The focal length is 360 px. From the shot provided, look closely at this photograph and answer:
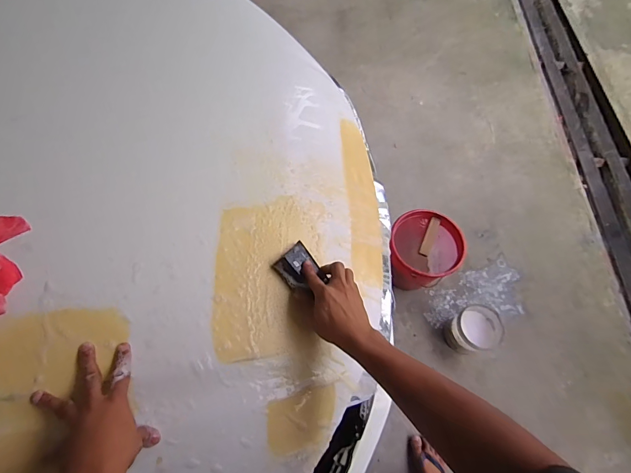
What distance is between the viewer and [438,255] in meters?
1.343

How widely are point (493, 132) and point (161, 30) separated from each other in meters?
1.754

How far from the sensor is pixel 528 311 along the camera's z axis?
1.576 meters

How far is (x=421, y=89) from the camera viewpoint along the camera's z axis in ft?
6.888

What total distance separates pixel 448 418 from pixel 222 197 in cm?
45.8

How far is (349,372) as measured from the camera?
654mm

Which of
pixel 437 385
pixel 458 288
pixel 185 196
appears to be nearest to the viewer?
pixel 437 385

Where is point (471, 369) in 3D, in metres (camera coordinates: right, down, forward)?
(0.595, 0.515, 1.442)

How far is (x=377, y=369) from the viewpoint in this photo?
1.598 ft

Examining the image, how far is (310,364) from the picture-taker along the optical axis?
582mm

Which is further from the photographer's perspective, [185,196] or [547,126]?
[547,126]

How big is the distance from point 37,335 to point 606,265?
2.095 m

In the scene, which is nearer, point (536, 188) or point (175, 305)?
point (175, 305)

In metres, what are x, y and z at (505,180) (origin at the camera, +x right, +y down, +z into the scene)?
(0.918, -0.273, 1.839)

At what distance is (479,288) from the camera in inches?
62.23

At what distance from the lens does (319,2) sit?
2.335 m

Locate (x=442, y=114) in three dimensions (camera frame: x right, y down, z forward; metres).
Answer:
(0.690, -0.673, 2.043)

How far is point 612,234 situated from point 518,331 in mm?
707

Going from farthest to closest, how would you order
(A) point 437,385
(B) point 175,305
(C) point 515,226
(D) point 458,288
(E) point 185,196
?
(C) point 515,226 > (D) point 458,288 > (E) point 185,196 > (B) point 175,305 > (A) point 437,385

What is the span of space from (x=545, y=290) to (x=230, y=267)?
5.060 ft

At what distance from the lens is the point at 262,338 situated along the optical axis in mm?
553

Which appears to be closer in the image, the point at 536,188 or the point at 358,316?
the point at 358,316

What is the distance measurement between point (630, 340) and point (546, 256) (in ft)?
1.402
